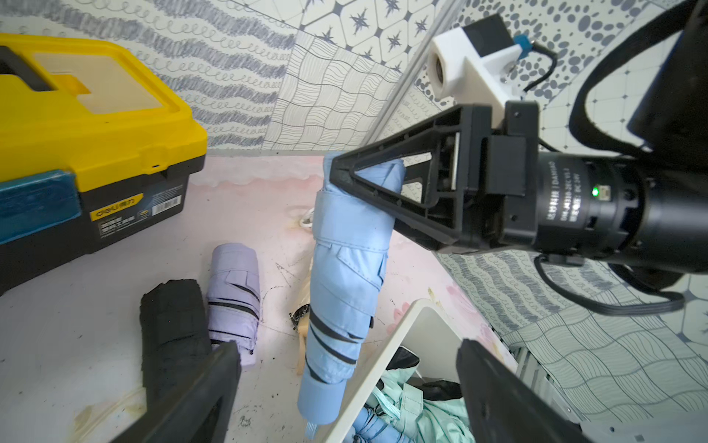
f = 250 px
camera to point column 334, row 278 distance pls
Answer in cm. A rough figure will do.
15 cm.
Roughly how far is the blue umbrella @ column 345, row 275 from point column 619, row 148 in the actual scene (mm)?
162 mm.
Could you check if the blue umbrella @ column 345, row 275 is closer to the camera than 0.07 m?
No.
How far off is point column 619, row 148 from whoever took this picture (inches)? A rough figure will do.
5 in.
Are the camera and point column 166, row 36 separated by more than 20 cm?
Yes.
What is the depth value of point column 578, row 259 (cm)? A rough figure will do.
14 cm.
